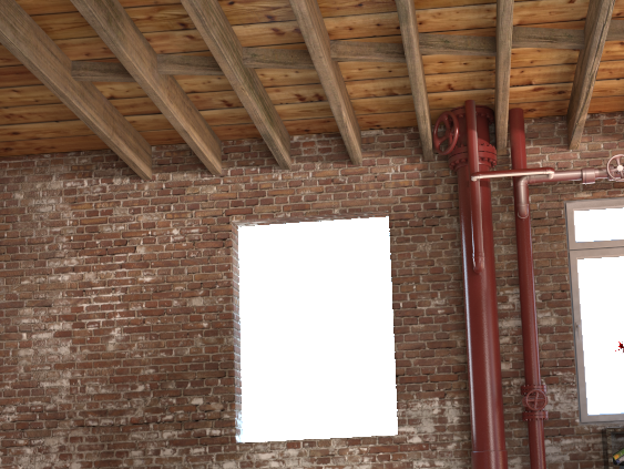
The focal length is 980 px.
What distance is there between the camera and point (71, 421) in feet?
26.3

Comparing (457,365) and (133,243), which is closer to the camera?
(457,365)

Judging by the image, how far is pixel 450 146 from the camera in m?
7.56

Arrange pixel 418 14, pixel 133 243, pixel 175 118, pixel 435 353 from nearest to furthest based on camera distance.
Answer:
pixel 418 14, pixel 175 118, pixel 435 353, pixel 133 243

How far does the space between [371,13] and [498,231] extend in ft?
7.51

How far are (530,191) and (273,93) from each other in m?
2.18

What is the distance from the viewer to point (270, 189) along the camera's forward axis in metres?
8.17

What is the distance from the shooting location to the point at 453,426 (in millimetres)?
7471

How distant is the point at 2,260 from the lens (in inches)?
332

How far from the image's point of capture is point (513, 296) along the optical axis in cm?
762

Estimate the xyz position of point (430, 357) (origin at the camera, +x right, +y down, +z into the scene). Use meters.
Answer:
(0.94, 0.97, 7.63)

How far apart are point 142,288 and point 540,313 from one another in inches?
127

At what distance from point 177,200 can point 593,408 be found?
12.4 ft

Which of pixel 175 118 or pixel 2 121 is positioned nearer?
pixel 175 118

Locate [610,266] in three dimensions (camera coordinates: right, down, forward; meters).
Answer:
(2.38, 0.25, 7.63)

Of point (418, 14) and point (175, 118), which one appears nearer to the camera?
point (418, 14)

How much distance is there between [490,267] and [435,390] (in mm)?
1062

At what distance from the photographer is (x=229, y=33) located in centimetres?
638

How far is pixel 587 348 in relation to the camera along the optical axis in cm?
751

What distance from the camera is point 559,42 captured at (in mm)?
6438

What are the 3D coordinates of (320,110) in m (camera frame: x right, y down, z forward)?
(0.07, -0.96, 7.72)

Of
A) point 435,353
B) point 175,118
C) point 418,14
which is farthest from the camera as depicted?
point 435,353

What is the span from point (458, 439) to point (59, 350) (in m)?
3.33
